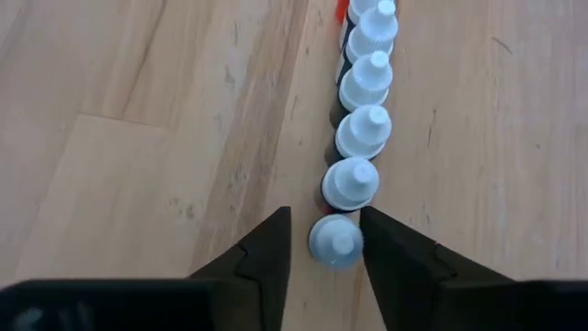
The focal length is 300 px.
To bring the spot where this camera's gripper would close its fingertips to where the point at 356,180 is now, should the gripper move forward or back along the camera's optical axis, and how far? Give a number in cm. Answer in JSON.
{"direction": "back", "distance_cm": 2.0}

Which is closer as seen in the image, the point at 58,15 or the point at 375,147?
the point at 375,147

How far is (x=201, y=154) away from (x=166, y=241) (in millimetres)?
40

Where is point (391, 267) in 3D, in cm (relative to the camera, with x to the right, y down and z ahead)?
(2.5, 2.6, 7.8)

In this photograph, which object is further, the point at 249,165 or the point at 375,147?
the point at 249,165

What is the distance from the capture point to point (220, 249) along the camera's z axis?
12.5cm

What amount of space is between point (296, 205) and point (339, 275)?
34mm

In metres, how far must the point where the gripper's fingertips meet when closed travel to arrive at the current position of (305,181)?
0.027

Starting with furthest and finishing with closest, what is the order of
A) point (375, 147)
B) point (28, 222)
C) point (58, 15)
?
1. point (58, 15)
2. point (28, 222)
3. point (375, 147)

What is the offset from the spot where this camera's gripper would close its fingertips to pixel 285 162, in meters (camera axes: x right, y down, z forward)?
(-0.015, -0.021, 0.025)

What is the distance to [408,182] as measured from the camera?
135 millimetres

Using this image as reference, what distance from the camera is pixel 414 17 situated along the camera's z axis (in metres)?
0.154

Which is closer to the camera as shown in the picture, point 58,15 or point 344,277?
point 344,277

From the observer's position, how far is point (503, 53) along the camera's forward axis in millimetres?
151

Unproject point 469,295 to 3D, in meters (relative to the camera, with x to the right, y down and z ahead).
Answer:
(0.029, 0.021, 0.049)

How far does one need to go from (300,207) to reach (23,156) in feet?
0.407

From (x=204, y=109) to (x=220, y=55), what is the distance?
2.9 cm

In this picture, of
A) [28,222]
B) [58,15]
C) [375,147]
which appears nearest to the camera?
[375,147]

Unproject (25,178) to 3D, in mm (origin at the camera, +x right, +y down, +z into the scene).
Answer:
(-117, 5, 128)

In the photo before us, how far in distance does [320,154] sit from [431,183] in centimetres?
5.2

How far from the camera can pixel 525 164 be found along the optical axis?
13.8 cm

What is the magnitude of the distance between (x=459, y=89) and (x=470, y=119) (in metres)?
0.016

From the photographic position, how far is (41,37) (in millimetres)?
143

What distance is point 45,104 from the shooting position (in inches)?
5.35

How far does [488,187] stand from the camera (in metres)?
0.135

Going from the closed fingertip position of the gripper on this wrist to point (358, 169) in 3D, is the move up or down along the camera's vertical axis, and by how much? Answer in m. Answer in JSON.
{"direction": "up", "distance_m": 0.018}

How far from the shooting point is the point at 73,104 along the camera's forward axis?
0.137 metres
